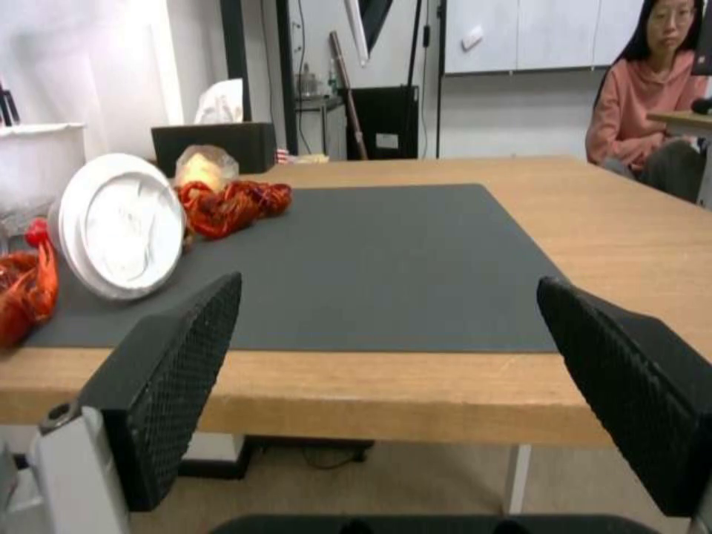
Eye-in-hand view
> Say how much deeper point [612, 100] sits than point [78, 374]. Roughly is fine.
By about 134cm.
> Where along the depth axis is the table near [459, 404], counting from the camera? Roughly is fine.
Around 18cm.
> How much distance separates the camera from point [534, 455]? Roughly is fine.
112cm from the camera.
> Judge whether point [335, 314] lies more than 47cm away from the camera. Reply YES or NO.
NO
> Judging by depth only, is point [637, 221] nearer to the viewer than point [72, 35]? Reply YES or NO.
YES
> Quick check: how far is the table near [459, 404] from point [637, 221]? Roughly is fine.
My estimate is 33cm.
